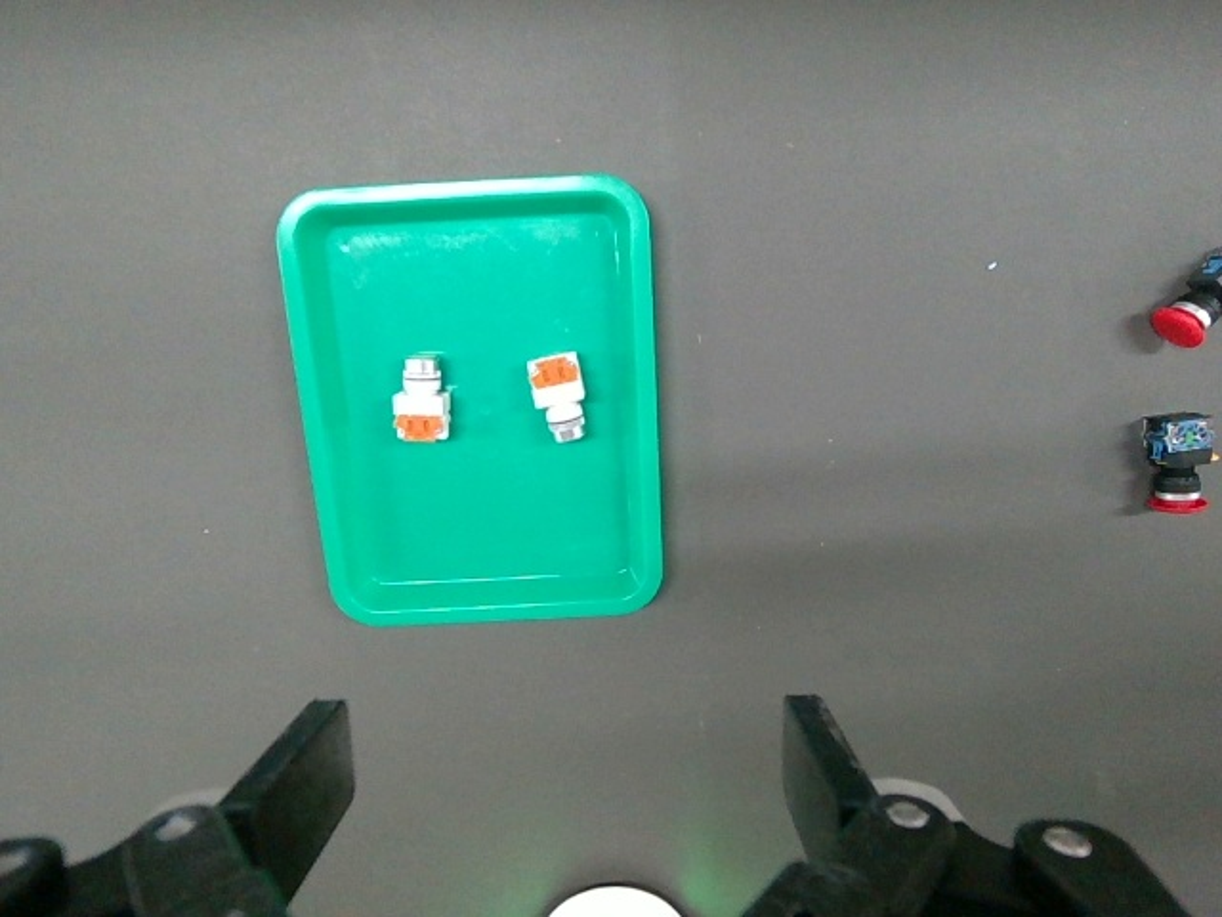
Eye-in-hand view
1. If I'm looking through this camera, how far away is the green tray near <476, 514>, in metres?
0.598 m
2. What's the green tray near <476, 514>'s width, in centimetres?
26.4 cm
